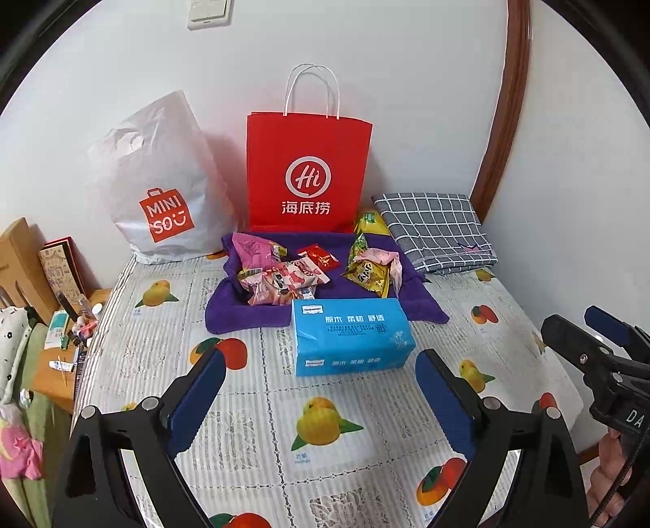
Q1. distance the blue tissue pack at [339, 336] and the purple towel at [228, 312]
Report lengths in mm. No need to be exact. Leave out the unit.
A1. 158

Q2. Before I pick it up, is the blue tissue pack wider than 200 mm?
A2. nope

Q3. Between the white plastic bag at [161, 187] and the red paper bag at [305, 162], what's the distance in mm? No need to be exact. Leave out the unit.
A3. 258

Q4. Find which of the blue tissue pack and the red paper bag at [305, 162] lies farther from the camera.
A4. red paper bag

